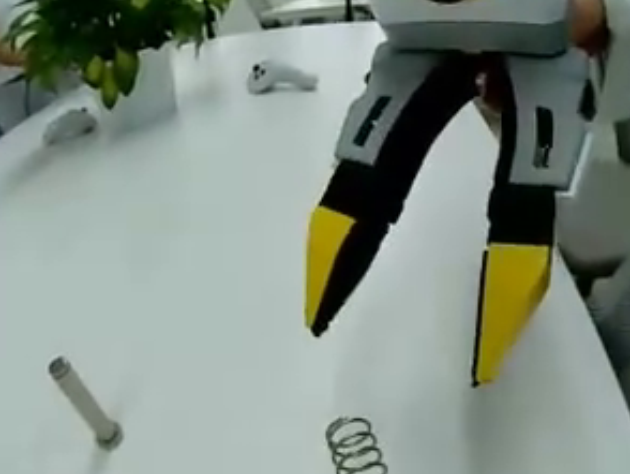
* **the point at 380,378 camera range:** 22 centimeters
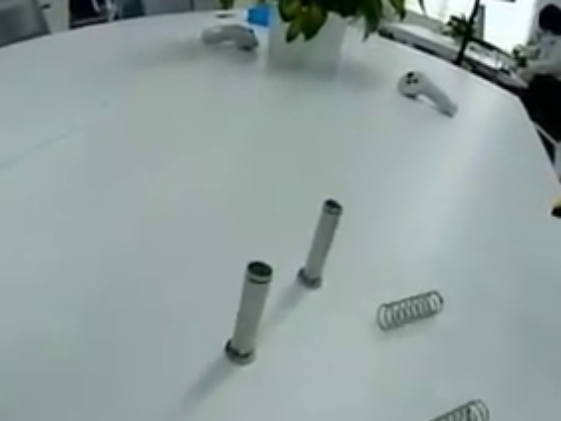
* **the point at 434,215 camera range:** 39 centimeters
